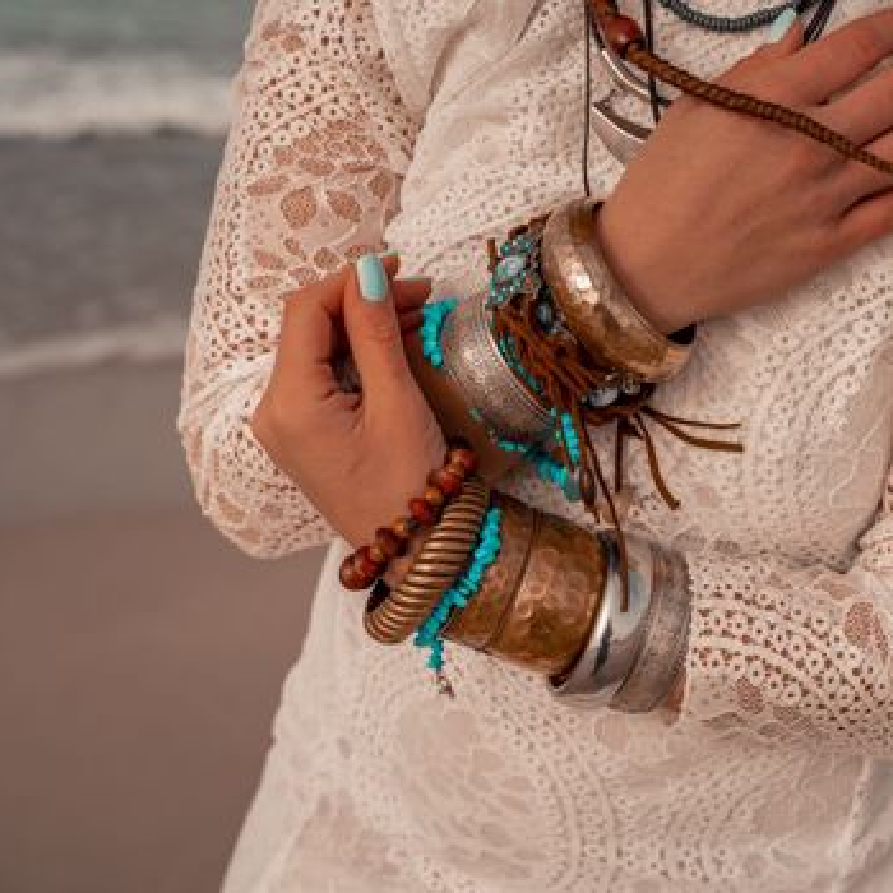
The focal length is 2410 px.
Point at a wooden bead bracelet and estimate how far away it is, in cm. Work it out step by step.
Location: (409, 524)
Endpoints: (345, 588), (473, 452)
Span in the image = sqrt((473 - 345)^2 + (588 - 452)^2) = 187 px
Physical span: about 7.2 cm
Depth = focal length * physical span / span in the image = 2410 * 7.2 / 187 = 92.8 cm
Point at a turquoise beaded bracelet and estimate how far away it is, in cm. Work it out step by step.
Location: (460, 593)
Endpoints: (427, 664), (498, 509)
Span in the image = sqrt((498 - 427)^2 + (664 - 509)^2) = 170 px
Physical span: about 6.6 cm
Depth = focal length * physical span / span in the image = 2410 * 6.6 / 170 = 93.6 cm
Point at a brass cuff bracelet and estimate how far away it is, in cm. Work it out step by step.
Location: (603, 299)
Endpoints: (549, 215), (659, 381)
Span in the image = sqrt((659 - 549)^2 + (381 - 215)^2) = 199 px
Physical span: about 7.7 cm
Depth = focal length * physical span / span in the image = 2410 * 7.7 / 199 = 93.3 cm
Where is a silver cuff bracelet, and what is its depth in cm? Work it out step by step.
Location: (634, 634)
Endpoints: (605, 705), (662, 547)
Span in the image = sqrt((662 - 605)^2 + (705 - 547)^2) = 168 px
Physical span: about 6.5 cm
Depth = focal length * physical span / span in the image = 2410 * 6.5 / 168 = 93.2 cm
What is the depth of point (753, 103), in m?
0.891
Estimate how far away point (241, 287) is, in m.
1.030
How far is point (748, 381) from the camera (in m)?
0.962
